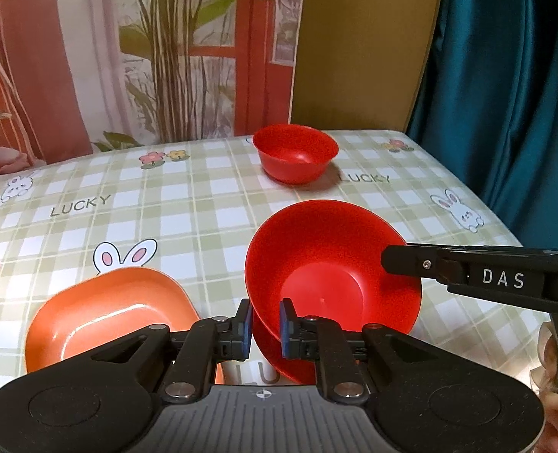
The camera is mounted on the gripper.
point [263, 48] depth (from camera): 421 mm
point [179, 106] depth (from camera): 461 mm
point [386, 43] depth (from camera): 467 mm
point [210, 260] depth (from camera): 281 mm
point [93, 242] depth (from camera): 276 mm
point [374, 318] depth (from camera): 187 mm
